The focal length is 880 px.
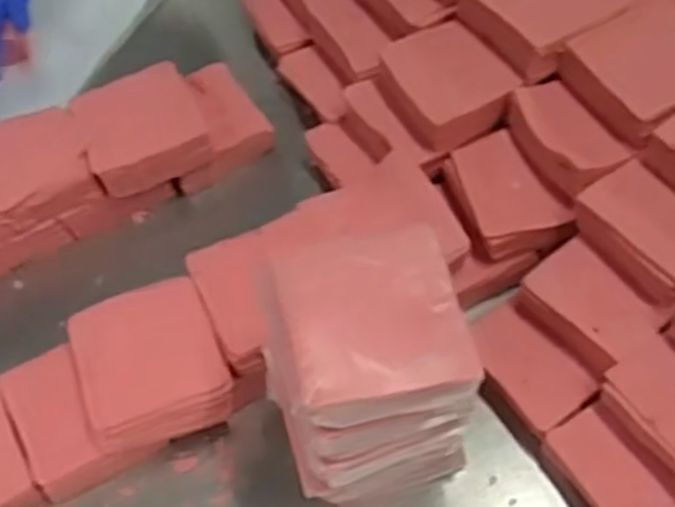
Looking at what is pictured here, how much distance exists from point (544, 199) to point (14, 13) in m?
0.52

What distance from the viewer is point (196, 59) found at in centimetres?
83.0

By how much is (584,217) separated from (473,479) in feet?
0.62

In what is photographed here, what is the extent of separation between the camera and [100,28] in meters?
0.86

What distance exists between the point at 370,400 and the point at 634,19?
363 mm

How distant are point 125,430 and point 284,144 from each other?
0.968 ft

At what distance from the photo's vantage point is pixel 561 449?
0.56 metres

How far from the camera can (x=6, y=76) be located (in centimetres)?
83.4

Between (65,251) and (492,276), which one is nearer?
(492,276)

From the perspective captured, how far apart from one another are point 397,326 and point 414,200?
0.672 feet

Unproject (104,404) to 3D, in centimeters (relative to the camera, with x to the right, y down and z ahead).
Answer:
(-15.6, 10.1, 59.1)

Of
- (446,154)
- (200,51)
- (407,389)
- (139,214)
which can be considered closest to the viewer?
(407,389)

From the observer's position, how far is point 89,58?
841mm

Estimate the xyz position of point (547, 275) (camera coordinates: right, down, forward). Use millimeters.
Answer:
(141, 15, 587)

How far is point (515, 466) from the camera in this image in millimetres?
575

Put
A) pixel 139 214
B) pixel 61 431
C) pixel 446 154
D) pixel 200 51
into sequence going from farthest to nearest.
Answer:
pixel 200 51 → pixel 139 214 → pixel 446 154 → pixel 61 431

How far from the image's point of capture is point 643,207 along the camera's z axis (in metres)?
0.57

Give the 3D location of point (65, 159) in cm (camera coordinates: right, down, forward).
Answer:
(-20.6, -7.1, 67.2)

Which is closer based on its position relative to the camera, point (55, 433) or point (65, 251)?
point (55, 433)

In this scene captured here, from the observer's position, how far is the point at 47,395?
1.946 feet

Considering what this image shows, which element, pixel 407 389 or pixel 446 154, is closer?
pixel 407 389

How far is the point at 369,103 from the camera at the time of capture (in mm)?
687

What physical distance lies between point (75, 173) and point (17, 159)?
1.94 inches
